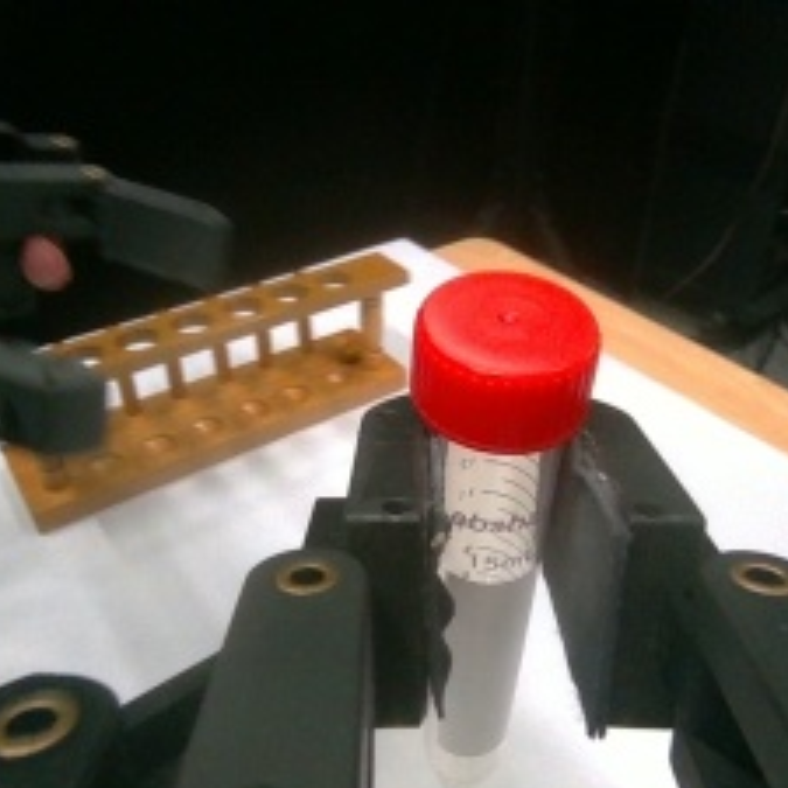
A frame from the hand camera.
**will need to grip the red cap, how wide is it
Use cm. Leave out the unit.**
1.9

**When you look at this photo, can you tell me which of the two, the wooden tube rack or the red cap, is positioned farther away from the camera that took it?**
wooden tube rack

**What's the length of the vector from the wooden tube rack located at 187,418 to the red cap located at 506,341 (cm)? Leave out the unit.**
40.4

